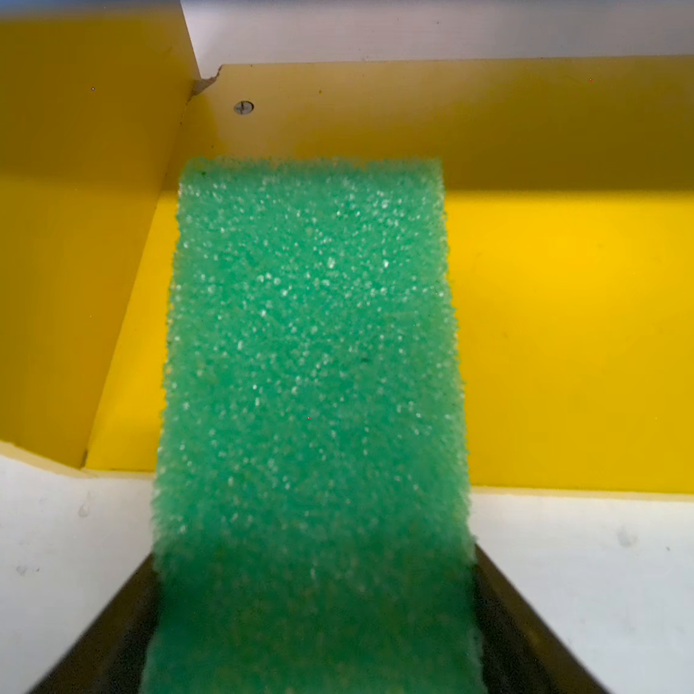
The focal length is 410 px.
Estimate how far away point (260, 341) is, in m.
0.090
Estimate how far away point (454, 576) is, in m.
0.079
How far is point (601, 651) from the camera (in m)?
0.111
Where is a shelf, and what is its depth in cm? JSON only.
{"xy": [677, 344], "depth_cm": 13.7}
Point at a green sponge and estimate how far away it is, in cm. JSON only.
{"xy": [313, 376], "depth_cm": 8.9}
